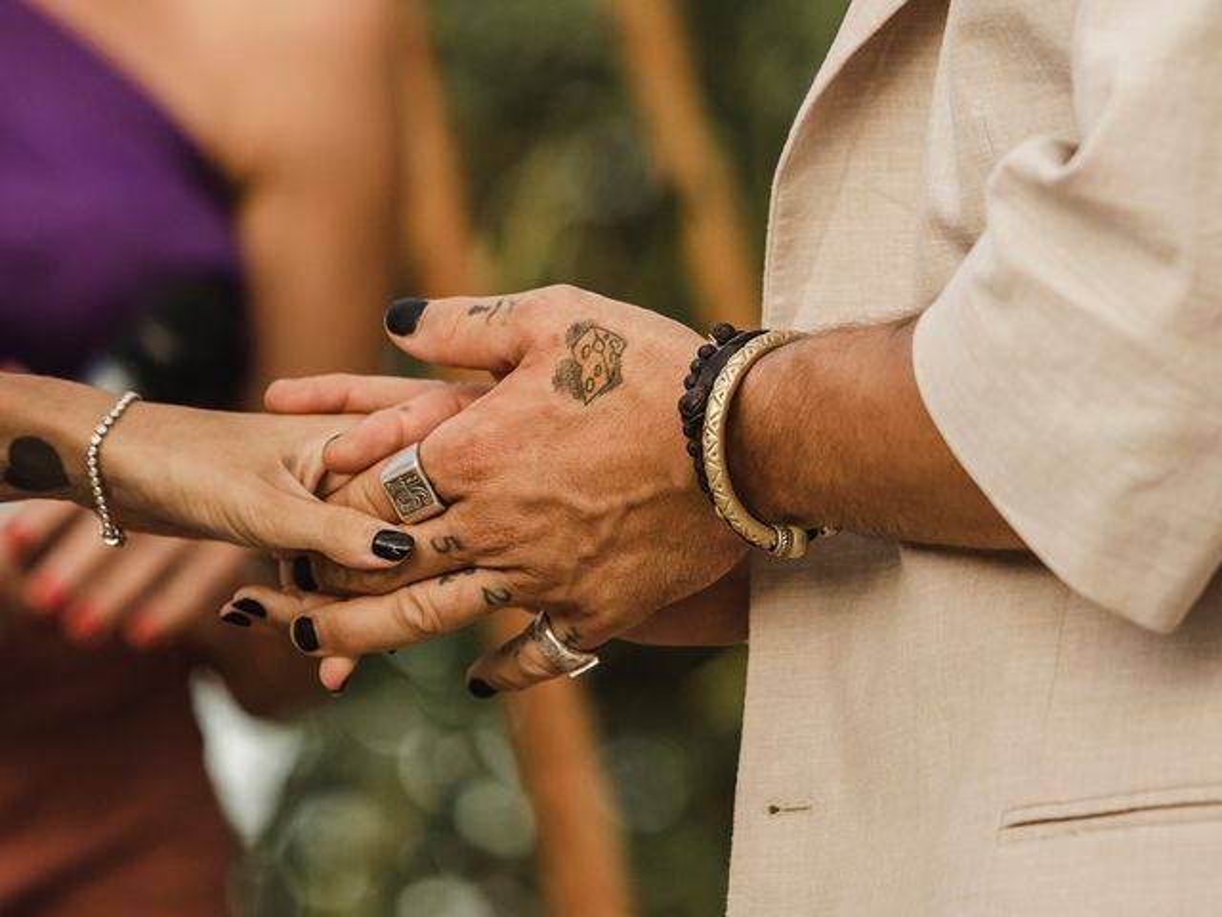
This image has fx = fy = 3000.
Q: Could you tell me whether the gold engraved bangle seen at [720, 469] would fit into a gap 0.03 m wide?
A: no
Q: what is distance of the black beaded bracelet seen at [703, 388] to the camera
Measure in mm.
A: 942 mm
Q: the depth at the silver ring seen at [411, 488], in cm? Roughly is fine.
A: 102 cm
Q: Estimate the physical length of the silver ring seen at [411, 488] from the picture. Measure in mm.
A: 24 mm
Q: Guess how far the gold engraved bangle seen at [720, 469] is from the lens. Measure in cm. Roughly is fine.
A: 94 cm
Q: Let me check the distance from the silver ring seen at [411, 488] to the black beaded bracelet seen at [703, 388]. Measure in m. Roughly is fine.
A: 0.13 m
